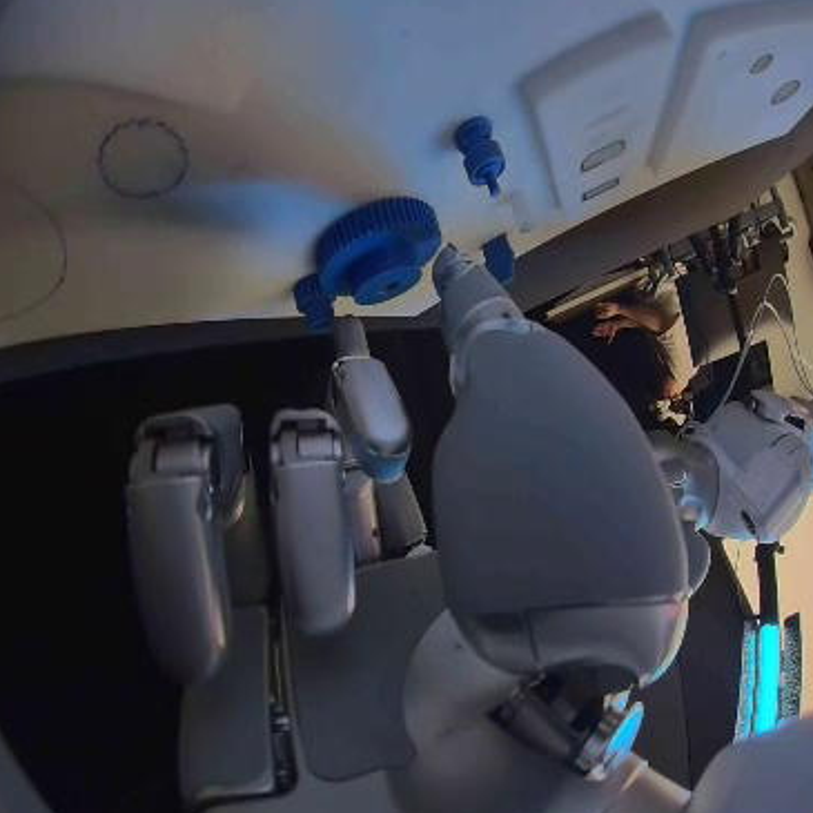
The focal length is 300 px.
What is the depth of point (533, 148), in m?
0.107
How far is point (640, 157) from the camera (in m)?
0.123
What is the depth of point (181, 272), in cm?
8.9
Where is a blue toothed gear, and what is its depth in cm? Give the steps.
Location: (375, 252)
Edge pixels: (320, 271), (440, 231)
Size in pixels = √((440 − 320)² + (271 − 231)²) = 126 px
Actual size ≈ 5.5 cm
Distance from the camera = focal length × actual size ÷ size in pixels = 300 × 5.5 ÷ 126 = 13.1 cm
